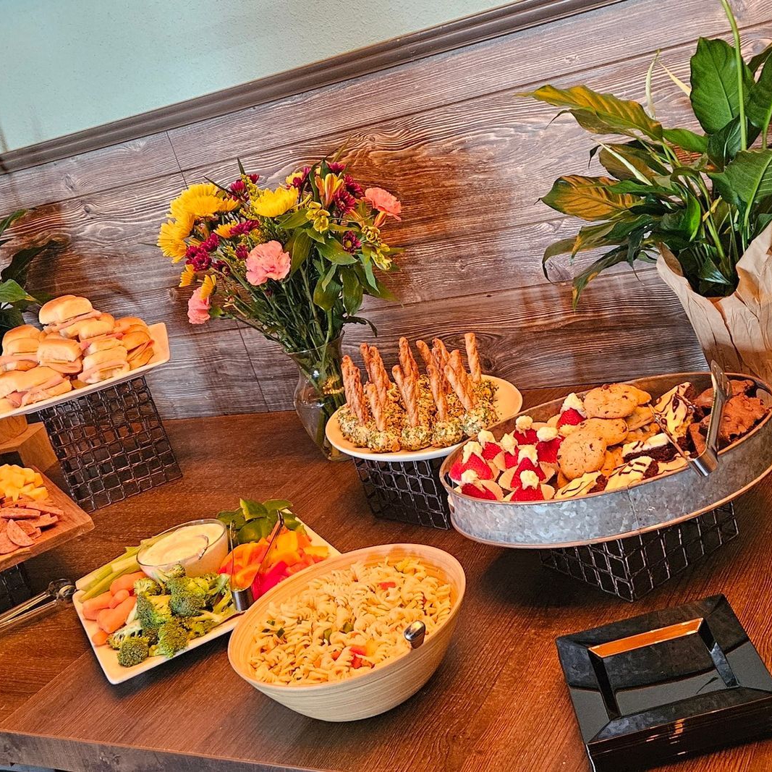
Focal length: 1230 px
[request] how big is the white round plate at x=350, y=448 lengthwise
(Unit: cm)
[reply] 27
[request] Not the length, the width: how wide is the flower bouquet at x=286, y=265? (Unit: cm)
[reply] 36
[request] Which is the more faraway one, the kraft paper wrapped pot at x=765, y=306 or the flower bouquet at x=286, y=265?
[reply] flower bouquet
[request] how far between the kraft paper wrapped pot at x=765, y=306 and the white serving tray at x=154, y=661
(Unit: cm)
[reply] 86
